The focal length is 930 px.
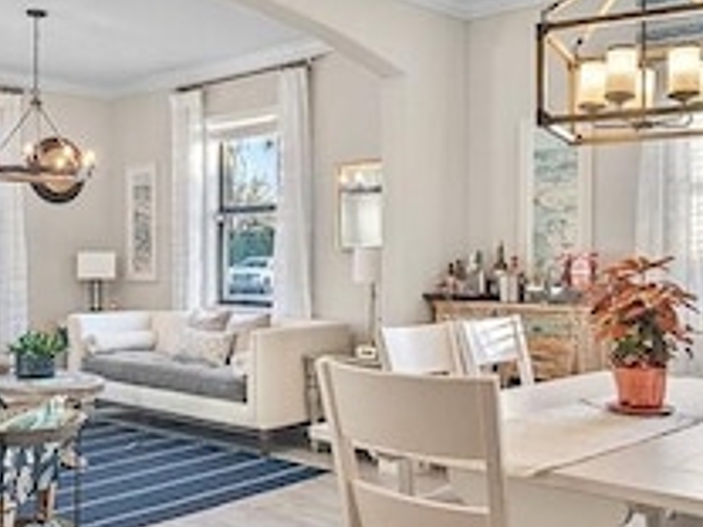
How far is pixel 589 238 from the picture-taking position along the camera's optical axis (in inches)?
201

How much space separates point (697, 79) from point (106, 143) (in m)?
6.32

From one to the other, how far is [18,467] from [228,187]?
4199mm

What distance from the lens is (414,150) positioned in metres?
5.31

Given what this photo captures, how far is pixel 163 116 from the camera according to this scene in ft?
25.5

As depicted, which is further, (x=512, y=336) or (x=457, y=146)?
(x=457, y=146)

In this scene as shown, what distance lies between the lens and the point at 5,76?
7.26 m

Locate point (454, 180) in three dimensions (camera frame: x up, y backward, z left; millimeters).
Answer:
(494, -5594, -583)

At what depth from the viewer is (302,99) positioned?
6.63 m

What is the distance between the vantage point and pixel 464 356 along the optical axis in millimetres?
3310

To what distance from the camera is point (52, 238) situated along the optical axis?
780 cm

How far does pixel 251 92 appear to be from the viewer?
23.2 ft

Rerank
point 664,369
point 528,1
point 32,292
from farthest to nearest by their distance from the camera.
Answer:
point 32,292
point 528,1
point 664,369

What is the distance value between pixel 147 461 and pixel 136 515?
1.10 metres

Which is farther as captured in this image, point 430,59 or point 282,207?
point 282,207

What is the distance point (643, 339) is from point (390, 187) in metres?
2.62

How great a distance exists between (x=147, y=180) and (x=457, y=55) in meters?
3.40

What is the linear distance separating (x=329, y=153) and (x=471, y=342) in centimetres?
345

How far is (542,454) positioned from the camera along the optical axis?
2.32 meters

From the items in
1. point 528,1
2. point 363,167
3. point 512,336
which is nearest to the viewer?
point 512,336

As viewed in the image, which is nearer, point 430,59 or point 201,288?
point 430,59

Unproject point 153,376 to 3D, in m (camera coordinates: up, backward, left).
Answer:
(-0.77, -6.29, 1.38)

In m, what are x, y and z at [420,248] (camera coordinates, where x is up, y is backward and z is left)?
(0.09, -5.38, -0.37)
